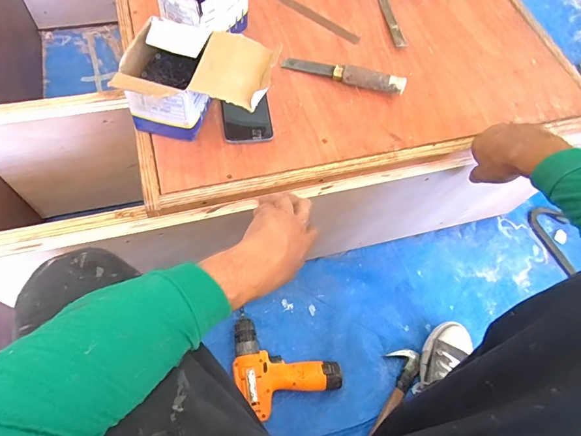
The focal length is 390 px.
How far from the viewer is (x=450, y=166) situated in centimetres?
63.2

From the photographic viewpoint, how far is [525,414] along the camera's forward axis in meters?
0.357

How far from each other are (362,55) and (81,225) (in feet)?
1.771

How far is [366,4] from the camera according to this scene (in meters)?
0.752

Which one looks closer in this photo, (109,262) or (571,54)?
(109,262)

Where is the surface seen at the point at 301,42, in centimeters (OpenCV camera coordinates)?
(1.9, -31.2, 68.8)

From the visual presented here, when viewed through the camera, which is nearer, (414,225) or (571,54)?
(414,225)

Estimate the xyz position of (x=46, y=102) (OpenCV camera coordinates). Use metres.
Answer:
(-0.384, -0.181, 0.587)

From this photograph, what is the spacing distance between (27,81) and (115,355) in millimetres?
908

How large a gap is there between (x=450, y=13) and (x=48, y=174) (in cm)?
83.0

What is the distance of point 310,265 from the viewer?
0.843m

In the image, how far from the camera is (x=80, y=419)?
0.242 m

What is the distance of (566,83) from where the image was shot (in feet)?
2.298

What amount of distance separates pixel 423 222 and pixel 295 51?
45.9 centimetres

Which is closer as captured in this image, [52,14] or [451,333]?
[451,333]

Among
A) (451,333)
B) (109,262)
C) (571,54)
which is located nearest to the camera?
(109,262)

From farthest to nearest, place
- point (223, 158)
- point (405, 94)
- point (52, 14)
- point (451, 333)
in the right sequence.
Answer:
point (52, 14)
point (451, 333)
point (405, 94)
point (223, 158)

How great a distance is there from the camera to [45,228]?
501mm

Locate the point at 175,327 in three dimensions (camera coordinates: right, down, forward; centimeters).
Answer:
(-9.2, 8.7, 30.4)

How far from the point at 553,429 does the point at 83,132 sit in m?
0.724

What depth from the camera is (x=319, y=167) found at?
0.578m

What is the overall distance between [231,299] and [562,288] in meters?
0.330

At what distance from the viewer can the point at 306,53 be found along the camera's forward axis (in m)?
0.678
